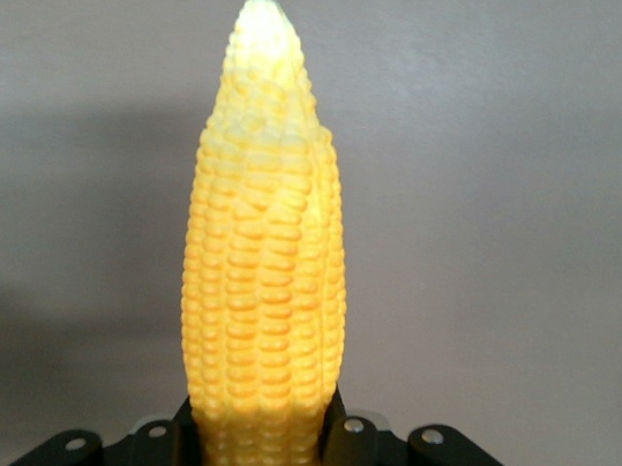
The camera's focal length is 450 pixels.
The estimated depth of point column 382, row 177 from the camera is 0.343 m.
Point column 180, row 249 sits 0.350 m from the camera.
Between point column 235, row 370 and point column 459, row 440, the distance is 0.057 m.
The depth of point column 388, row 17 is 0.310 m.
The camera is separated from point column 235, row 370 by 0.112 m.
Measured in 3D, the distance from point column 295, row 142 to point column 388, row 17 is 0.249 m.
